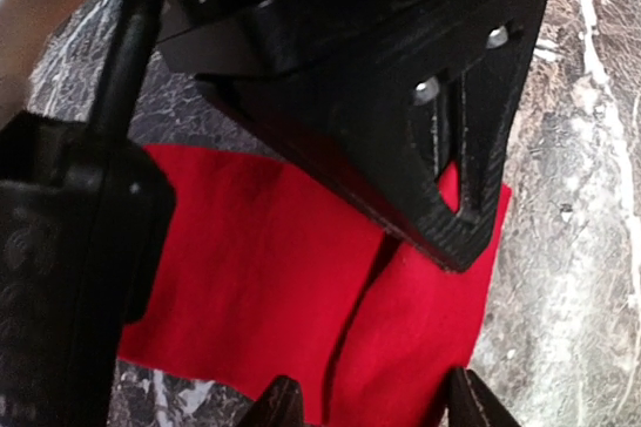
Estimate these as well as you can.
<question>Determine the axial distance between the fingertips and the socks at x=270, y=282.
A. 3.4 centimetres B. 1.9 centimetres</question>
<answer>A</answer>
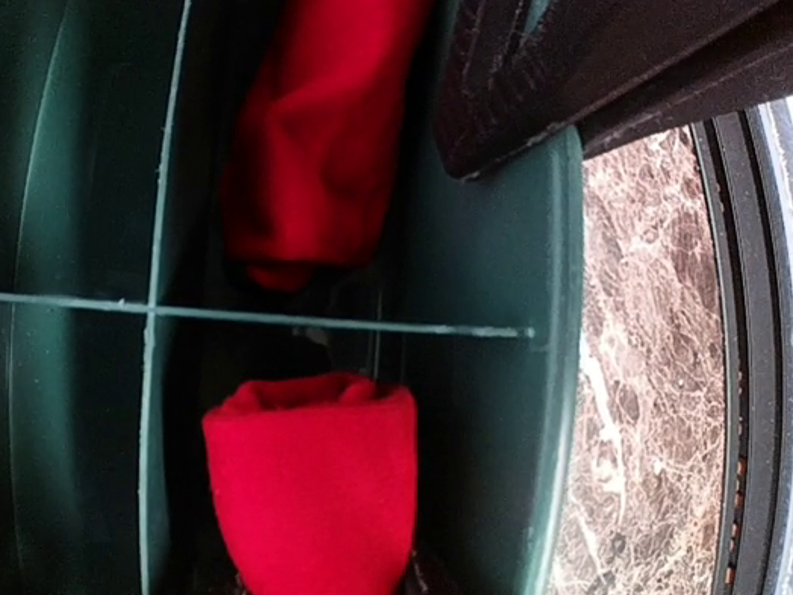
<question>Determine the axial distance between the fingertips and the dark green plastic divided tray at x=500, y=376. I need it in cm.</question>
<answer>0.7 centimetres</answer>
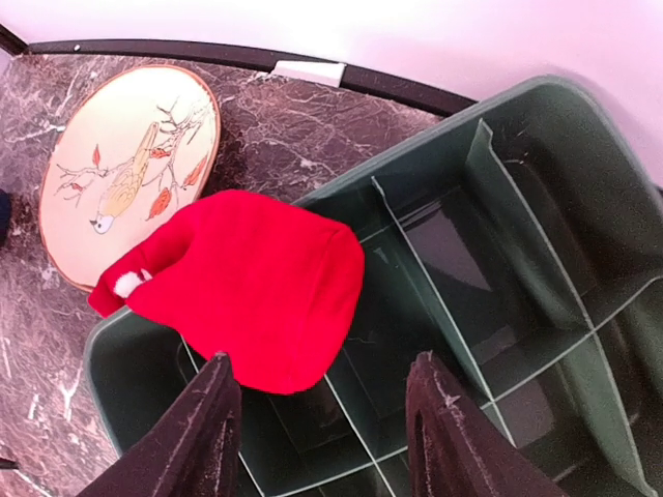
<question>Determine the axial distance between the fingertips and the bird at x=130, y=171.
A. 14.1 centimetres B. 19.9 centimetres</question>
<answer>B</answer>
